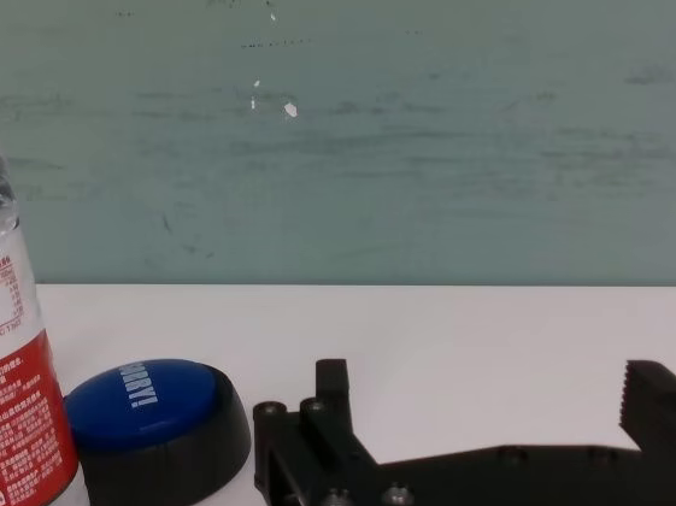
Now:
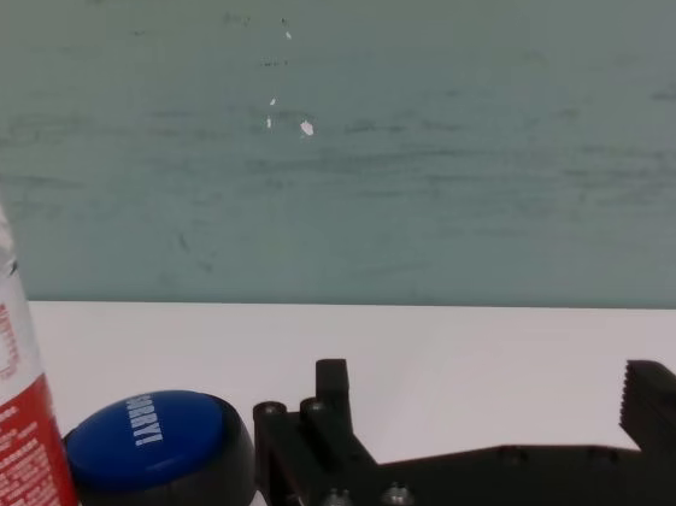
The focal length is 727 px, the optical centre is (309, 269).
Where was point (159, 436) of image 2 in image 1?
[154, 398]
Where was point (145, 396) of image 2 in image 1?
[137, 364]
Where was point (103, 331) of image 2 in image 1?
[87, 313]
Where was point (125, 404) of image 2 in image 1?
[119, 370]
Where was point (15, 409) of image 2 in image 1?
[19, 360]
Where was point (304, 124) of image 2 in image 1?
[287, 106]
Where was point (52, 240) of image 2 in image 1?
[34, 224]
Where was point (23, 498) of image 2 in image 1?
[27, 449]
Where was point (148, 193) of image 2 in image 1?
[132, 176]
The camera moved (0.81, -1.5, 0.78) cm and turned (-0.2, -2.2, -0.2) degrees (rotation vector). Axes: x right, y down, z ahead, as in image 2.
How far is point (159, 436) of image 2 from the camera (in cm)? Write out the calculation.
In image 1: (154, 398)
Lens distortion: small
With the camera's turn undone = (154, 398) rotated by (0.2, 2.2, 0.2) degrees = (183, 394)
Disparity in y = 394 - 436 = -42 px
Pixels from centre = 394 - 269 = 125 px
Depth = (focal length * move down - pixels from centre * move ahead) / disparity = (727 * (-1.5) - 125 * 0.78) / (-42) = (-1090.5 - 97.5) / (-42) = -1188 / (-42) = 28.3 cm
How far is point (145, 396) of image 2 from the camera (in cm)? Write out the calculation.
In image 1: (137, 364)
Lens distortion: small
With the camera's turn undone = (137, 364) rotated by (0.2, 2.2, 0.2) degrees = (166, 360)
Disparity in y = 360 - 396 = -36 px
Pixels from centre = 360 - 269 = 91 px
Depth = (focal length * move down - pixels from centre * move ahead) / disparity = (727 * (-1.5) - 91 * 0.78) / (-36) = (-1090.5 - 70.98) / (-36) = -1161.48 / (-36) = 32.3 cm
